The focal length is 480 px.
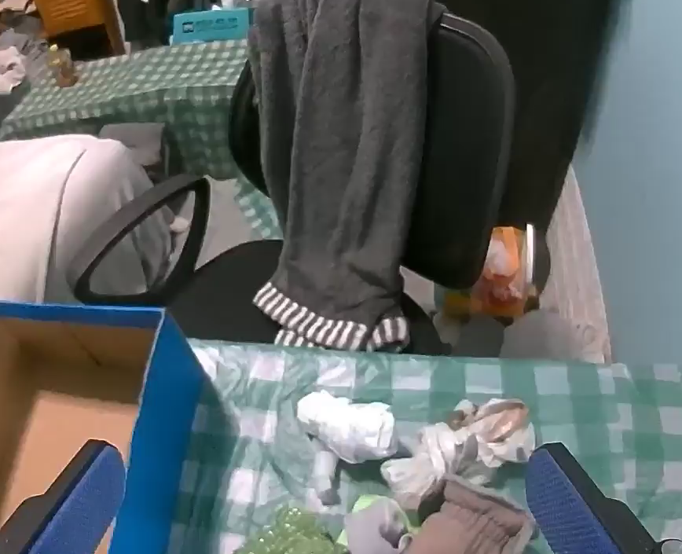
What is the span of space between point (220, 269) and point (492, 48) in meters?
0.572

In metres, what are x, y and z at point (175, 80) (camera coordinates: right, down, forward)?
(-0.571, -0.698, 1.537)

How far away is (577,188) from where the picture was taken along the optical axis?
1008 mm

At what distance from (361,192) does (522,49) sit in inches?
20.22

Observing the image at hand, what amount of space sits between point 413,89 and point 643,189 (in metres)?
0.419

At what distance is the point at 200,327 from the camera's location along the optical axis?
761 millimetres

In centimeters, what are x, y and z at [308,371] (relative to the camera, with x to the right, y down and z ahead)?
(-3.1, 9.0, 45.6)

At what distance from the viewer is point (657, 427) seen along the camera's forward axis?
1.272 ft

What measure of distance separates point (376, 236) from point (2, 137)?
70.43 inches

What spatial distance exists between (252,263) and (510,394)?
1.760 ft

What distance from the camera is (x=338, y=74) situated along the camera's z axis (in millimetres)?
598

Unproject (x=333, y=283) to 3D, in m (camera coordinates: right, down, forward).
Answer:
(-0.012, 0.010, 0.759)

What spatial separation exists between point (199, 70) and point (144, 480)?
157.3 cm

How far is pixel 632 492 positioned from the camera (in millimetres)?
353

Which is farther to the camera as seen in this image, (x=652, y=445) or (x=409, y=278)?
(x=409, y=278)

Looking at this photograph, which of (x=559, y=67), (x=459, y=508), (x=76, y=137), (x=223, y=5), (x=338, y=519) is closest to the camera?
(x=459, y=508)

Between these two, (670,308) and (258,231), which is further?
(258,231)

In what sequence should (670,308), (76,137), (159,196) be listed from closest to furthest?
(670,308) < (159,196) < (76,137)

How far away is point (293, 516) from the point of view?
1.158 ft

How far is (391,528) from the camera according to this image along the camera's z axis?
318mm

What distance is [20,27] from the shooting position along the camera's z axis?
195.3cm

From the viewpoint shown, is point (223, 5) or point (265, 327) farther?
point (223, 5)

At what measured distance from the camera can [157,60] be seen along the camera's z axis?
1.678 m
